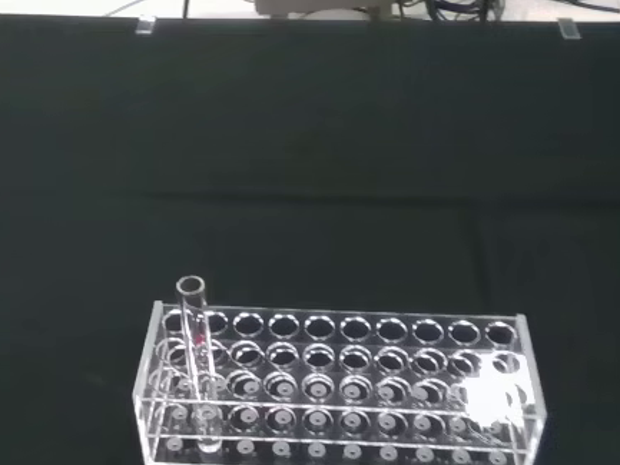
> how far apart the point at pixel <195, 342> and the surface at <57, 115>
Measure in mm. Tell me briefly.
445 mm
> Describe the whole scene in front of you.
A clear plastic rack with rows of round holes stands on a black surface, with a single glass test tube in it near the left end. A bright glare shows on the right side of the rack. Some cables and a pale strip are visible beyond the far edge of the black surface.
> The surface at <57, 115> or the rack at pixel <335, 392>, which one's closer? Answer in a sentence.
The rack at pixel <335, 392> is closer.
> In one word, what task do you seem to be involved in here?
Racking
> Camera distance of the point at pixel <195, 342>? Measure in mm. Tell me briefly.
Close to 529 mm.
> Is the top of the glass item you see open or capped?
Open at the top
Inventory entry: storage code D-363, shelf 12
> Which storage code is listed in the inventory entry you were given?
D-363
